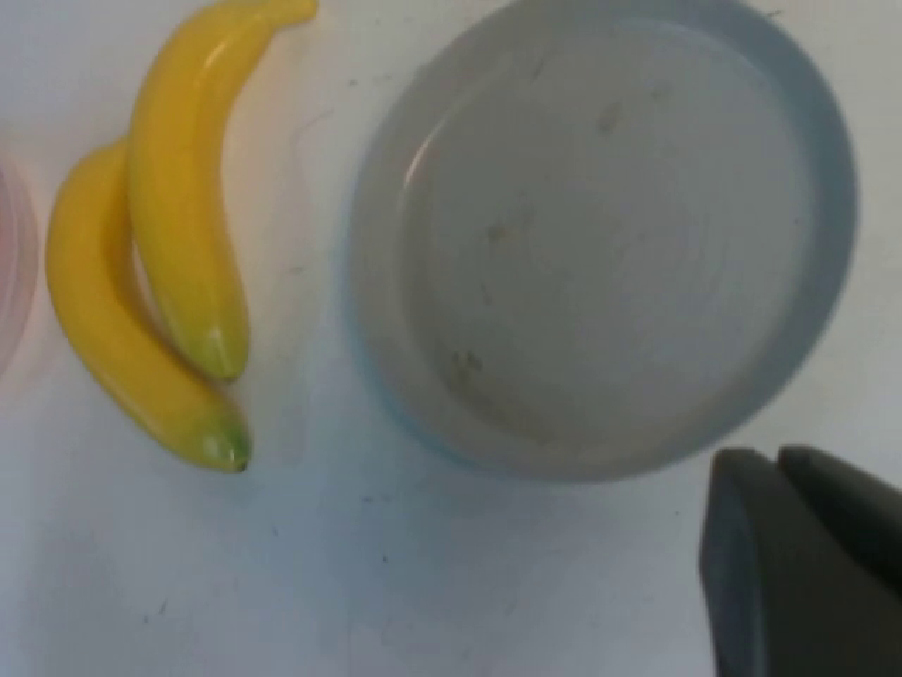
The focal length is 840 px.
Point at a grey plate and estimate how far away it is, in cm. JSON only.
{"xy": [608, 226], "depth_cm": 31.5}
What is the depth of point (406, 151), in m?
0.358
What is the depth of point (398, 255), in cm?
35.2
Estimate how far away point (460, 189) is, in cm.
34.6
